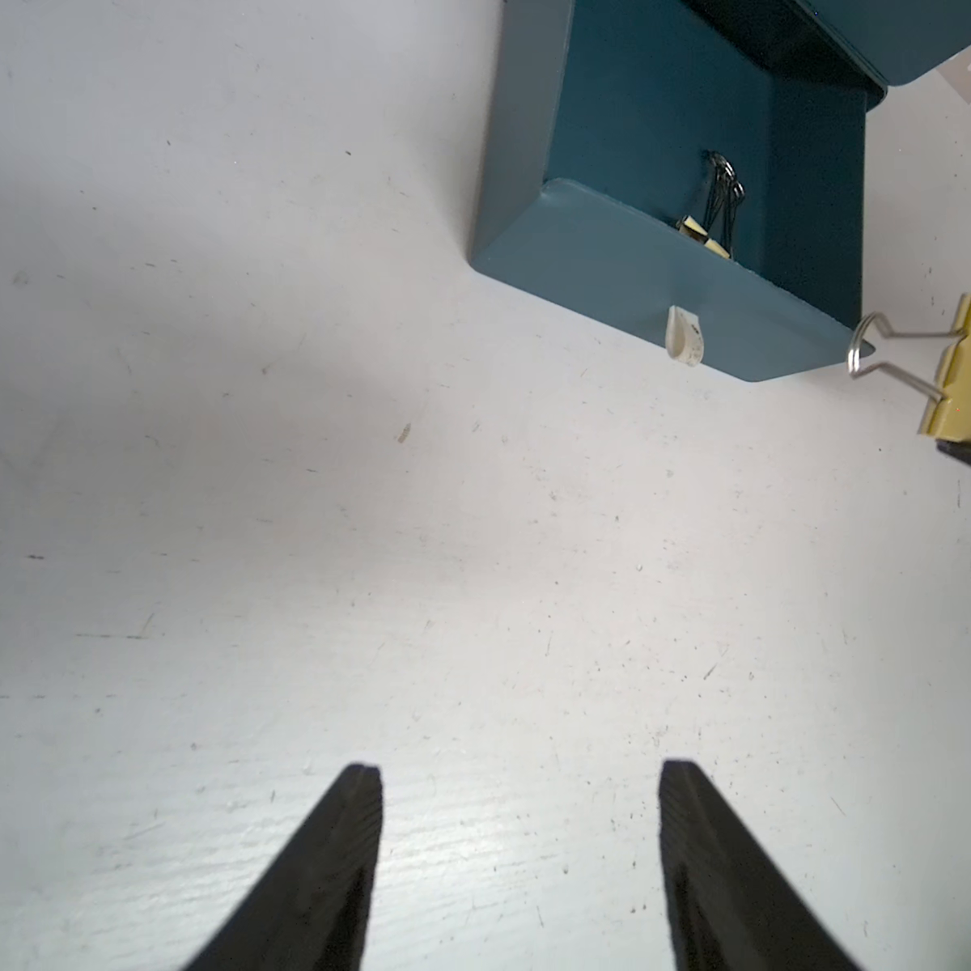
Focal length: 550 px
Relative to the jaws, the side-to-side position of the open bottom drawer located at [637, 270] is two inches right.
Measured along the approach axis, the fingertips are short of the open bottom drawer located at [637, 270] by seven inches.
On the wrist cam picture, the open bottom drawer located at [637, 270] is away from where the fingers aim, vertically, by two inches up.
